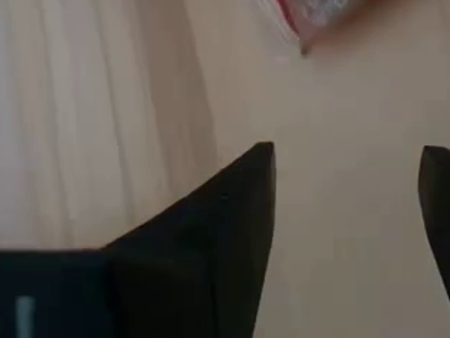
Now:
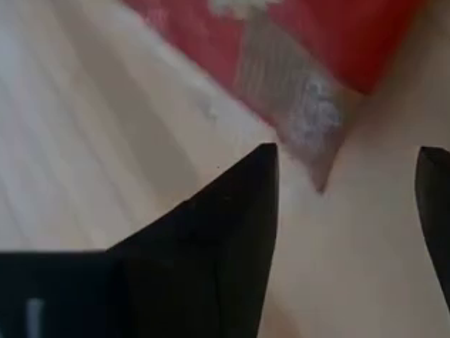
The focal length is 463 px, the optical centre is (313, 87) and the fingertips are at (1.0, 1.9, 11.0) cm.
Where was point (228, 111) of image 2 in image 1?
out of view
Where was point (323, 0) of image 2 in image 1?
out of view
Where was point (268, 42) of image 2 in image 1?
out of view
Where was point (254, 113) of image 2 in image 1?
out of view
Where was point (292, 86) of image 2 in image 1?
out of view
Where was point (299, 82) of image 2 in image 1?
out of view
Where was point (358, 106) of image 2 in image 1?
[364, 1]
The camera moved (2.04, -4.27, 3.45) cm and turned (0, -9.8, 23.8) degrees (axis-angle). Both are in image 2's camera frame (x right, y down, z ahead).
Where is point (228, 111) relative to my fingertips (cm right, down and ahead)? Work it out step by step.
Same point in image 1: out of view, so can't triangulate
Estimated depth: about 14.6 cm
Right of the camera = (x - centre x) * depth / focal length = (228 - 313) * 14.6 / 463 = -2.7 cm
Down from the camera = (y - centre y) * depth / focal length = (111 - 87) * 14.6 / 463 = 0.8 cm
Offset = (right, down, depth) - fingertips = (-2.7, 0.8, 14.6) - (1.0, 1.9, 11.0) = (-3.7, -1.1, 3.6) cm
If I closed now, would that point be between the fingertips? no
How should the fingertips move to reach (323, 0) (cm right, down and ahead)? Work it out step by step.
Same point in image 1: out of view, so can't triangulate
Estimated depth: about 11.0 cm
Right of the camera = (x - centre x) * depth / focal length = (323 - 313) * 11.0 / 463 = 0.2 cm
Down from the camera = (y - centre y) * depth / focal length = (0 - 87) * 11.0 / 463 = -2.1 cm
Offset = (right, down, depth) - fingertips = (0.2, -2.1, 11.0) - (1.0, 1.9, 11.0) = (-0.8, -4.0, 0.0) cm
If I closed now, would that point be between the fingertips? no
